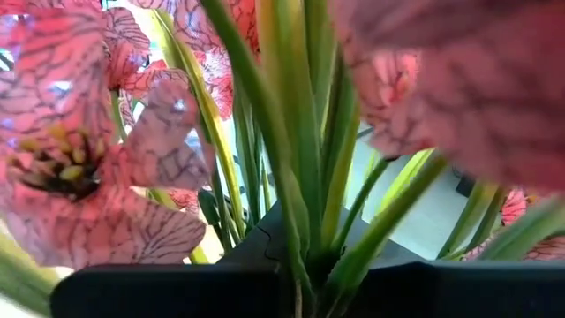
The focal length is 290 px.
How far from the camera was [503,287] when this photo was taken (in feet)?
0.12

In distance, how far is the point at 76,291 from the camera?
1.39 inches

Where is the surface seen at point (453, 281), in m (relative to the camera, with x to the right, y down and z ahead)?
(0.022, 0.016, 0.036)

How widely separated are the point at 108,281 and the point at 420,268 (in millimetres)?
40

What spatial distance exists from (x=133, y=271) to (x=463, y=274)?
0.134 feet

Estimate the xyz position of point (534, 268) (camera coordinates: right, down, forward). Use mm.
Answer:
(32, 14, 36)

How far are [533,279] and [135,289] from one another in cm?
5.0

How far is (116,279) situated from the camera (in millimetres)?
35

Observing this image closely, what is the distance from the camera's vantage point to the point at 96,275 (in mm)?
35

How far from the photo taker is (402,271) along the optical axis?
42 mm

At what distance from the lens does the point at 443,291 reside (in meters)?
0.04

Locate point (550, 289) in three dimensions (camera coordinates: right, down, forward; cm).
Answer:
(3.4, 1.7, 3.6)

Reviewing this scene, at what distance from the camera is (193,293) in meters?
0.04

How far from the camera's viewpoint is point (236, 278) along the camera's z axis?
1.38 inches

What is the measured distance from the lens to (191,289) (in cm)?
3.5
